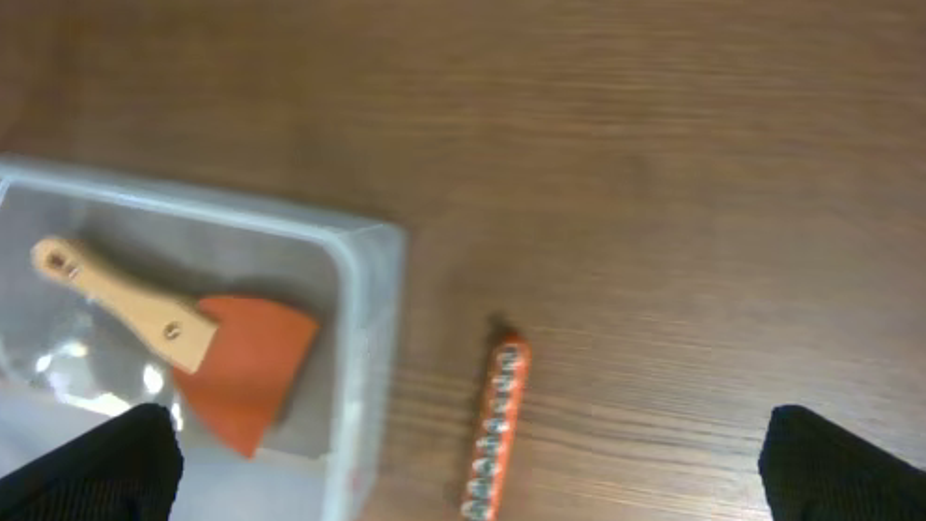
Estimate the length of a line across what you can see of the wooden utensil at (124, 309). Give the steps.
Real size ≈ 17.8 cm
Endpoints: (35, 265), (287, 391)
Size in the image = √((287 − 35)² + (391 − 265)²) = 282 px
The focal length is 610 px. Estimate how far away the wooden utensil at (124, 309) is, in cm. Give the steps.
Depth = focal length × real size / size in the image = 610 × 17.8 / 282 = 38.5 cm
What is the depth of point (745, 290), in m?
0.311
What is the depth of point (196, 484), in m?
0.394
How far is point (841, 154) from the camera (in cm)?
29.4
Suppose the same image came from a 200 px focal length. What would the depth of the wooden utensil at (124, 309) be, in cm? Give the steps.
Depth = focal length × real size / size in the image = 200 × 17.8 / 282 = 12.6 cm
